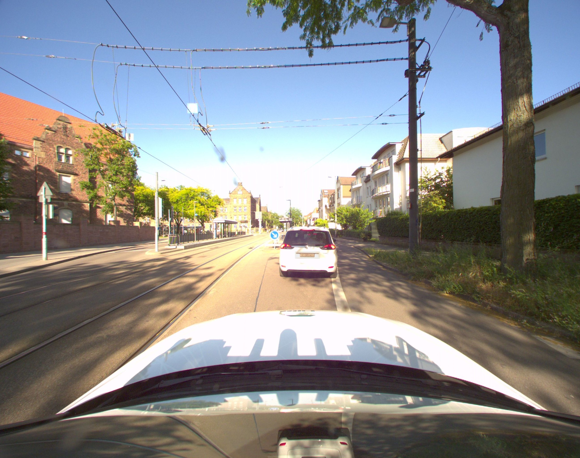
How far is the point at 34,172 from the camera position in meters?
28.5

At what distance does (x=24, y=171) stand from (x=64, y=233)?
19.2 meters

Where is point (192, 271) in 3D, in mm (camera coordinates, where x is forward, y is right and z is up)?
(8251, -3878, -1637)

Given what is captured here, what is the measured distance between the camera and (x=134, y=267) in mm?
9658

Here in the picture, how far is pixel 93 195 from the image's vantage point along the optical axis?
29.9 meters

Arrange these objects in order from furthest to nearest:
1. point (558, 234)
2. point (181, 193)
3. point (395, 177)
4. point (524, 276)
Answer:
point (181, 193)
point (395, 177)
point (558, 234)
point (524, 276)

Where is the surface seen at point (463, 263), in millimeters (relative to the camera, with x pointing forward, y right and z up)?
(5337, 4174, -858)

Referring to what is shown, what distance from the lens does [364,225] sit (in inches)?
1124

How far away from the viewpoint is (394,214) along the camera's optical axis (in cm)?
1877

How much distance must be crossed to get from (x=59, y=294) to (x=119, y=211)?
3415 cm

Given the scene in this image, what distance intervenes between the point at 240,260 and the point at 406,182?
67.5ft

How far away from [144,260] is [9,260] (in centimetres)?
659

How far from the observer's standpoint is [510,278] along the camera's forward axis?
4.42 meters

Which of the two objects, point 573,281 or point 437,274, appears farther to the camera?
point 437,274

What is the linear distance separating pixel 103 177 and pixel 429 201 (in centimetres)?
4034

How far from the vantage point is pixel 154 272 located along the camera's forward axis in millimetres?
8161

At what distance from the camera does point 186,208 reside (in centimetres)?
5399

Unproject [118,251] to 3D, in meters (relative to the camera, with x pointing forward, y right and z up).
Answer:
(16.71, -13.50, -1.84)

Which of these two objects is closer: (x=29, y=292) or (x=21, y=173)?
(x=29, y=292)

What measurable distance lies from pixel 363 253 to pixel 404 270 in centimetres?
650

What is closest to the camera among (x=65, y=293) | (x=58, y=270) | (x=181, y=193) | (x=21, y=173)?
(x=65, y=293)

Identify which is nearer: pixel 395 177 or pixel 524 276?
pixel 524 276

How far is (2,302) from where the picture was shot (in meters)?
4.97
